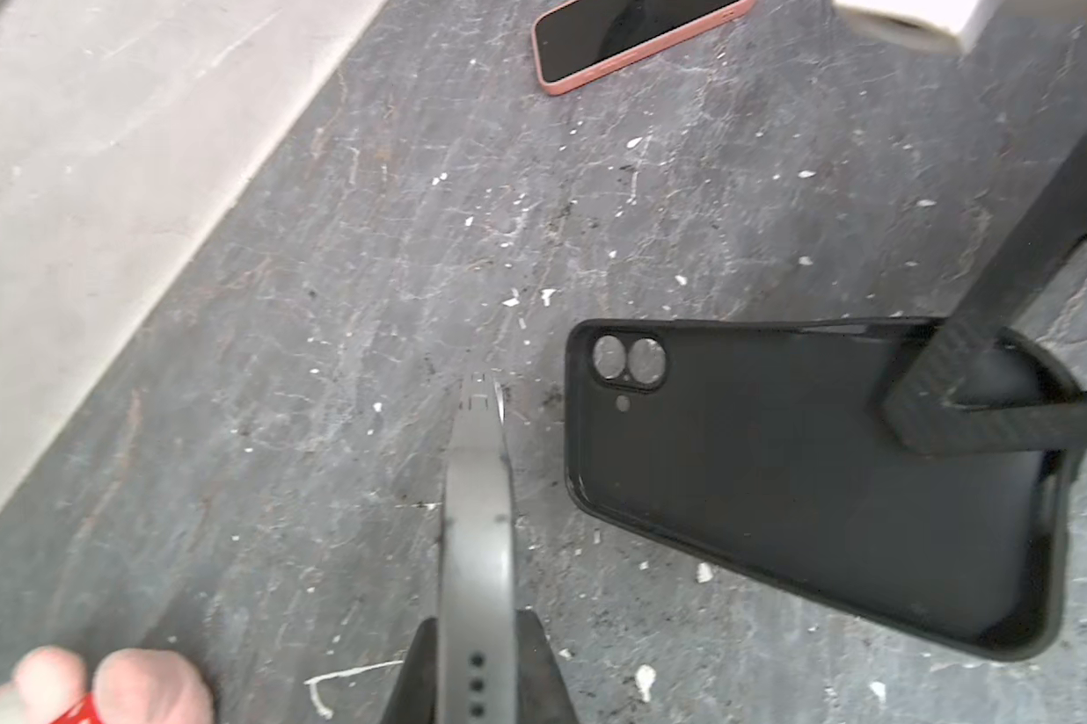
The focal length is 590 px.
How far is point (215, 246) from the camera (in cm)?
56.2
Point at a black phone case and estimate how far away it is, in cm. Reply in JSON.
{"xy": [747, 462], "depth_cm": 19.3}
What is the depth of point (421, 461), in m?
0.366
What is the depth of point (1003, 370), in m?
0.144
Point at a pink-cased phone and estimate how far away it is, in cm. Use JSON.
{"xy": [729, 11], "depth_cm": 38.3}
